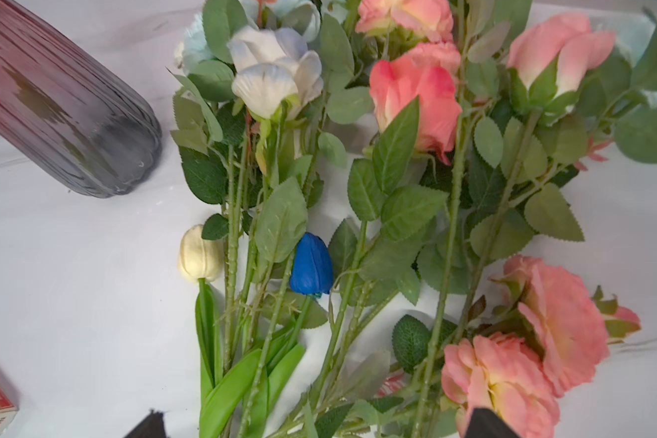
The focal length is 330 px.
Suppose the picture is mirrored left-to-right. Is the salmon bloom then to the left or right of the cream tulip at column 200, row 253? Answer: left
Sweeping your gaze up the frame from its lower edge, which would you notice first, the blue tulip at column 312, row 266 or the salmon bloom? Answer: the salmon bloom
For a person standing opposite the camera and facing it, which side of the salmon bloom is the blue tulip at column 312, row 266 on from their point of view, left or right? Answer: right
If this photo were printed on thin paper and viewed from the back against a light, which side would the cream tulip at column 200, row 253 be on, right or left? Answer: right
